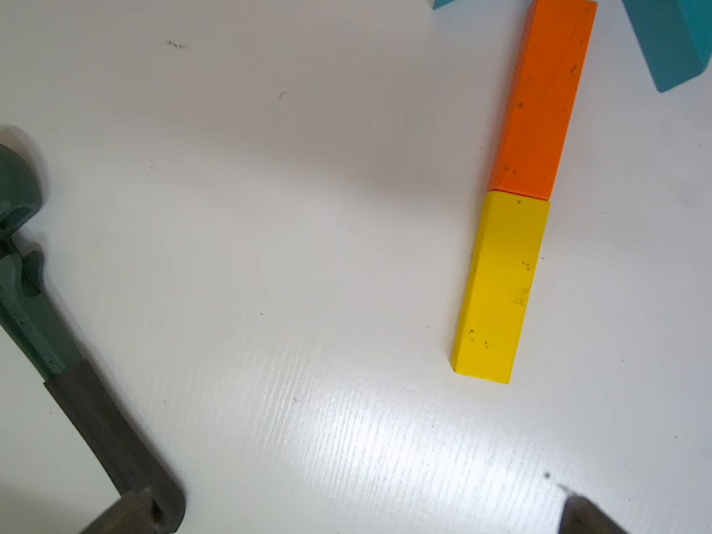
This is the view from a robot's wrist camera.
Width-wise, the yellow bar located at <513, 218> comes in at 3.2cm.
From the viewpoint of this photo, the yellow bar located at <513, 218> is 20.8cm away.
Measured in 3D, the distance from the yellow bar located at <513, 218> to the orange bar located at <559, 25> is 8.7cm.
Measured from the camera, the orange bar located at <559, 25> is 19.8cm away.
